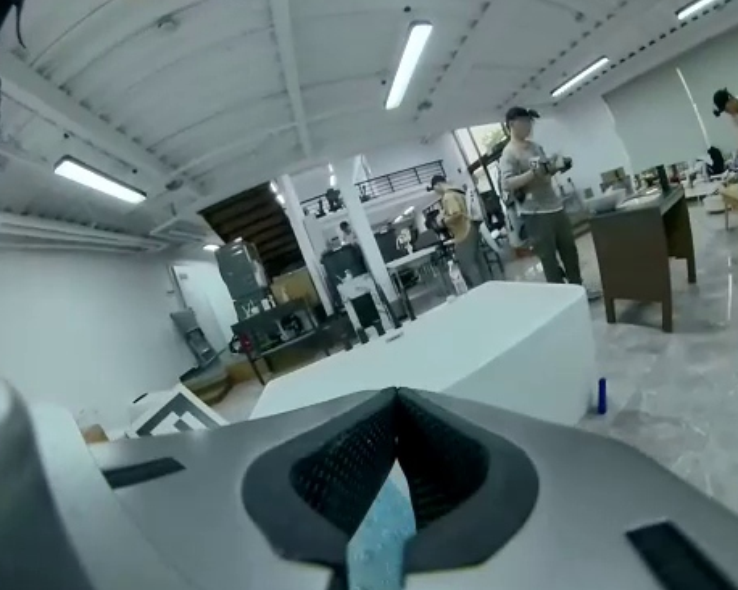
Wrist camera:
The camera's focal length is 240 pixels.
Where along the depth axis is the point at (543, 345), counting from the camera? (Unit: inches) About 28.9 in
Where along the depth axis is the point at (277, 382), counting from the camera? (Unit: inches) About 49.8 in
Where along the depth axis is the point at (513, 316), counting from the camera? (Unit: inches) About 34.9 in
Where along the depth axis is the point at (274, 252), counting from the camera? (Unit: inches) About 190.3 in
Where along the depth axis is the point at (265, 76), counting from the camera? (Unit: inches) About 67.1 in
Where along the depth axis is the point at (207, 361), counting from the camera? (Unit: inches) About 154.7 in
